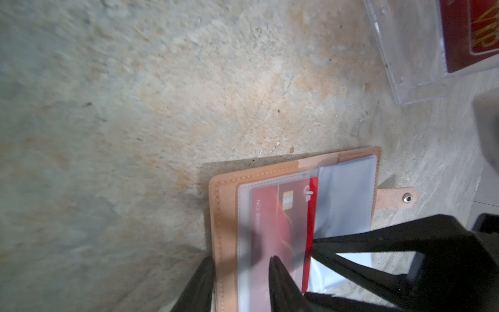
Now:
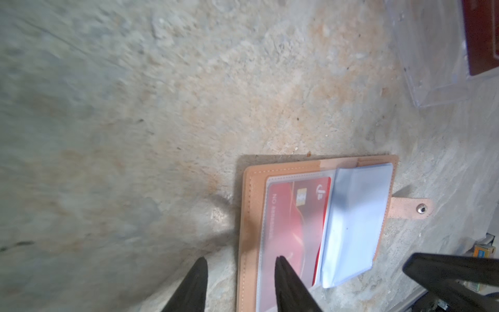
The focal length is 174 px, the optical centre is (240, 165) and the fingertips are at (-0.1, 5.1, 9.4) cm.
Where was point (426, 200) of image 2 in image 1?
[411, 189]
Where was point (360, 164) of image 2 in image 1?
[342, 160]
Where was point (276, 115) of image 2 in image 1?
[255, 106]
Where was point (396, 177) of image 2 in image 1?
[381, 174]
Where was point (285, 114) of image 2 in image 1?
[265, 105]
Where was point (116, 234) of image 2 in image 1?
[58, 243]
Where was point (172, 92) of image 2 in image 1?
[129, 72]
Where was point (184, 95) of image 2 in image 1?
[144, 77]
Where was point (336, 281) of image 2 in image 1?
[326, 285]
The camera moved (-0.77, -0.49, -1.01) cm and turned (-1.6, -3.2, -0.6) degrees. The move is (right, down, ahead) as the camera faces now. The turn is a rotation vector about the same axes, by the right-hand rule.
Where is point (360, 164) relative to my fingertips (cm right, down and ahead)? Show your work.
In image 1: (342, 160)
Lens distortion: small
Without the rotation = (342, 160) rotated by (1.6, 3.2, 0.6) degrees = (356, 156)
Disparity in y = 156 − 164 = -8 px, too small to triangulate
Estimated depth ≈ 14.0 cm
Right of the camera = (x − centre x) × depth / focal length = (360 − 240) × 14.0 / 174 = 9.7 cm
Down from the camera = (y − centre y) × depth / focal length = (164 − 165) × 14.0 / 174 = -0.1 cm
From the fingertips = (right, down, depth) − fingertips = (9.7, -0.1, 14.0) − (-0.1, 5.1, 9.4) = (9.8, -5.2, 4.6) cm
Between the fingers? no
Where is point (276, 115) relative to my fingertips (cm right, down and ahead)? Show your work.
In image 1: (255, 106)
Lens distortion: small
Without the rotation = (255, 106) rotated by (1.6, 3.2, 0.6) degrees = (266, 100)
Disparity in y = 100 − 115 = -15 px
Pixels from centre = 100 − 165 = -65 px
Depth = (focal length × move down − pixels from centre × move ahead) / disparity = (174 × (-0.49) − (-65) × (-1.01)) / (-15) = (-85.26 − 65.65) / (-15) = -150.91 / (-15) = 10.1 cm
Right of the camera ≈ 2.1 cm
Down from the camera ≈ -2.7 cm
From the fingertips = (right, down, depth) − fingertips = (2.1, -2.7, 10.1) − (-0.1, 5.1, 9.4) = (2.2, -7.8, 0.7) cm
Between the fingers? no
